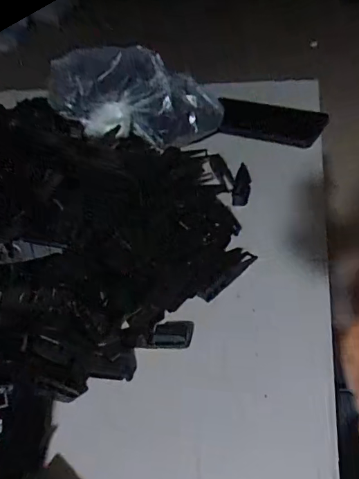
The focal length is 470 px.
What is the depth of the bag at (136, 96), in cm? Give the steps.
Opposite edges: (49, 79), (224, 111)
Physical size ≈ 20.5 cm
Apparent size = √((224 − 49)² + (111 − 79)²) = 178 px
Distance from the camera = focal length × physical size ÷ apparent size = 470 × 20.5 ÷ 178 = 54.1 cm
